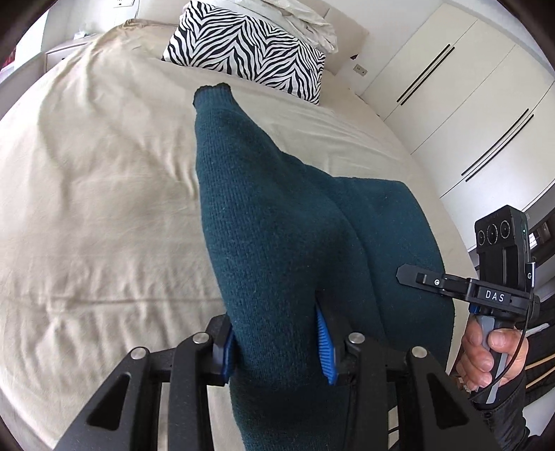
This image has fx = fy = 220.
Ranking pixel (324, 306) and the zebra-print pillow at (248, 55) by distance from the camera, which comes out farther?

zebra-print pillow at (248, 55)

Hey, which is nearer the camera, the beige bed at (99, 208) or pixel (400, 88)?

beige bed at (99, 208)

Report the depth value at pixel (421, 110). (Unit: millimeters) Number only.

1541

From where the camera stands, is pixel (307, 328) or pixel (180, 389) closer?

pixel (180, 389)

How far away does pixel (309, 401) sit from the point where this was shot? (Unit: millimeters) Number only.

84

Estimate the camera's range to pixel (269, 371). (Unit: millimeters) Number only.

81

